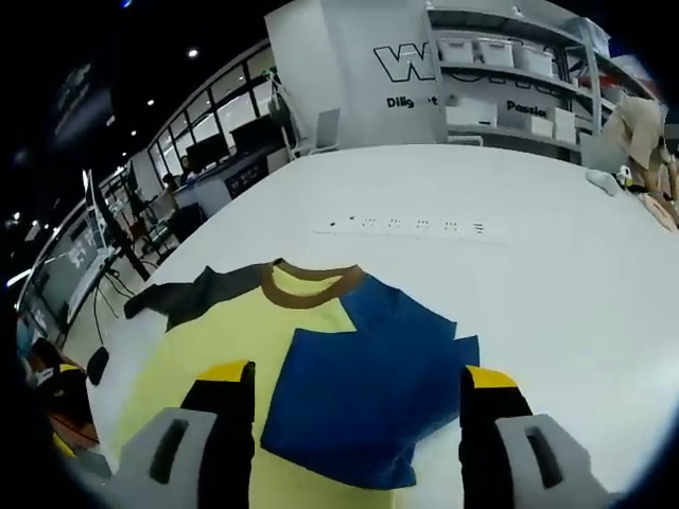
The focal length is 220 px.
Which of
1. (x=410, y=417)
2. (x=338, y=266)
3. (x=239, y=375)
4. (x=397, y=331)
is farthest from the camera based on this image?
(x=338, y=266)

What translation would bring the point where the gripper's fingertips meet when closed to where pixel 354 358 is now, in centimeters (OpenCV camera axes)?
(-0.4, 2.8, 5.1)

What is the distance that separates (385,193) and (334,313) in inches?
9.81

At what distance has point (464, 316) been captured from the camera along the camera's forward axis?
0.655 ft

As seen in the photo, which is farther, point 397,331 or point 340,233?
point 340,233

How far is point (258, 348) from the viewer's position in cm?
20.8

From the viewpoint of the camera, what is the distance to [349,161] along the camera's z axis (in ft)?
1.704

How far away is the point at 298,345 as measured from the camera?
0.202 meters

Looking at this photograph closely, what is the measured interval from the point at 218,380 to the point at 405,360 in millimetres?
145

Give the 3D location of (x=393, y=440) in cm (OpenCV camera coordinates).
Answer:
(3.4, 13.0, 12.1)

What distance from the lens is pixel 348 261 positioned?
10.98 inches

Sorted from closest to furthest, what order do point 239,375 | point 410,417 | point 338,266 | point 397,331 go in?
point 239,375 → point 410,417 → point 397,331 → point 338,266

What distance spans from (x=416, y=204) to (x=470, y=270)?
0.155 m

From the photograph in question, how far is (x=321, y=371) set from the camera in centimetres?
17.5

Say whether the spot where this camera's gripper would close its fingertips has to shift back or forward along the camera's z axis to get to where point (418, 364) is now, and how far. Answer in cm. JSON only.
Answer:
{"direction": "forward", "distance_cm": 3.6}

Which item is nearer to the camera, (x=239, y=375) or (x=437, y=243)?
(x=239, y=375)

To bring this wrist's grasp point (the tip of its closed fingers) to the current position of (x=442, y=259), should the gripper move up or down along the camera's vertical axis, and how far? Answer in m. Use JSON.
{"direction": "up", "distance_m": 0.058}

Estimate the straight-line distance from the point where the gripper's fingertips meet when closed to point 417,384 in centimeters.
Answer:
6.4

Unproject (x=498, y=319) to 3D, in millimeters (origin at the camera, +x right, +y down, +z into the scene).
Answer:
(158, 61, 187)

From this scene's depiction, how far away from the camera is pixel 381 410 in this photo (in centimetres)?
14.0

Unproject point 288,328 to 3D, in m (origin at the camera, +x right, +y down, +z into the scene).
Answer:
(-0.060, 0.070, 0.221)

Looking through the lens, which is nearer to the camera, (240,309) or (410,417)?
(410,417)

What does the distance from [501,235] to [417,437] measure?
0.282m

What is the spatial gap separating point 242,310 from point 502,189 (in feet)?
1.632

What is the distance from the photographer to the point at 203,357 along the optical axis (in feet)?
0.665

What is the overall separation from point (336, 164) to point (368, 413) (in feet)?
1.700

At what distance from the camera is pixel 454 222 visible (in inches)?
11.91
